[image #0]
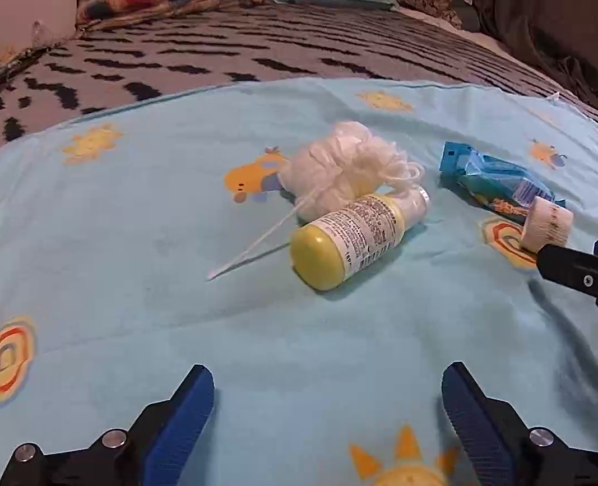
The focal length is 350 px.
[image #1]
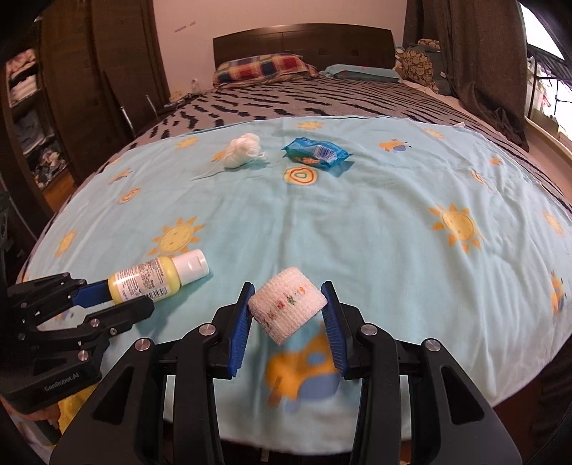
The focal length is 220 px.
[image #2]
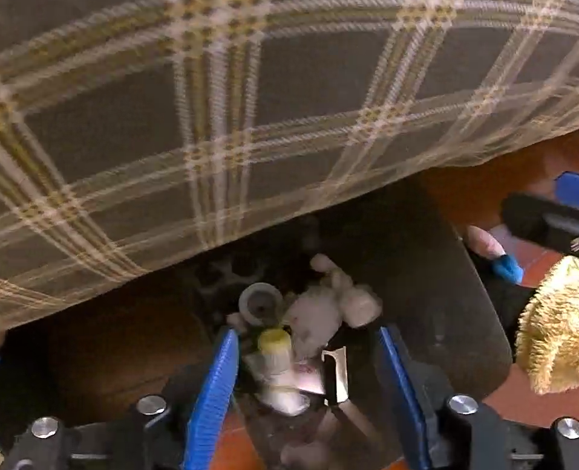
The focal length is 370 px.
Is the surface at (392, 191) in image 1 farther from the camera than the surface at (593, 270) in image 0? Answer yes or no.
yes
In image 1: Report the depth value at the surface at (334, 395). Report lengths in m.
0.104
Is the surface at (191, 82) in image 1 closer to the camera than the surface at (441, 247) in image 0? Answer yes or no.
no
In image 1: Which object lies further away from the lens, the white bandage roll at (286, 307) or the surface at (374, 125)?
surface at (374, 125)
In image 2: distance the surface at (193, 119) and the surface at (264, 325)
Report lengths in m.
0.334
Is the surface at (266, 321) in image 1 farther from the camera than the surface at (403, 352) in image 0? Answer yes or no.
no
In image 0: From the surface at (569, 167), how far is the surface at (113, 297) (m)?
0.402
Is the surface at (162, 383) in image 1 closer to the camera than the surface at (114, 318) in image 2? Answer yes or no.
yes
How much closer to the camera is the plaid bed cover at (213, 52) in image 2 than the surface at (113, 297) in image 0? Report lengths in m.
0.099
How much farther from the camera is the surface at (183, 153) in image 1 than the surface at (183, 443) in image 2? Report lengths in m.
0.340
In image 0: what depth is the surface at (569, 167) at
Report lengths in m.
0.271
